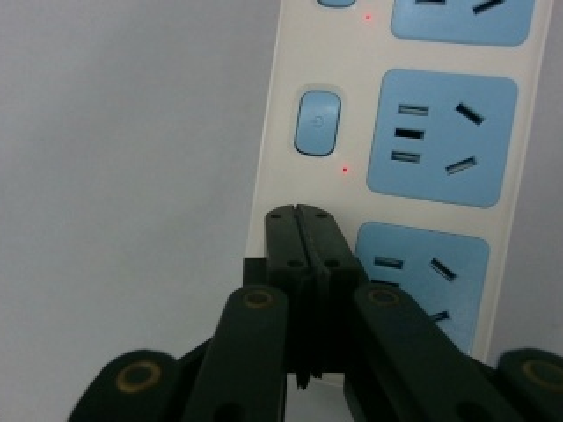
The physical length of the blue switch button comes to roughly 1.9 centimeters.
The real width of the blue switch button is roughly 1.1 centimeters.
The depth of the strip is 10.6 centimeters.
